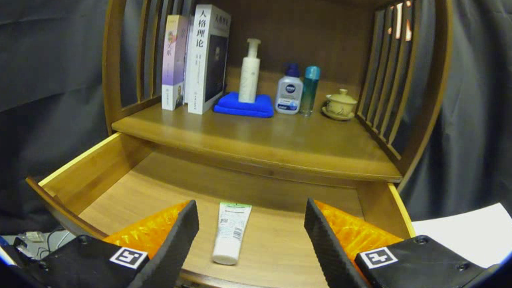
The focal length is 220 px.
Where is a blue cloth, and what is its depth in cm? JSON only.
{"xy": [229, 105], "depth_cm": 48.5}
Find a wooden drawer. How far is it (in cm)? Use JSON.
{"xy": [131, 177], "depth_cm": 37.4}
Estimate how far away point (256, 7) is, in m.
0.546
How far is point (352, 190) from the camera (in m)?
0.410
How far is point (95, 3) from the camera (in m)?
0.581
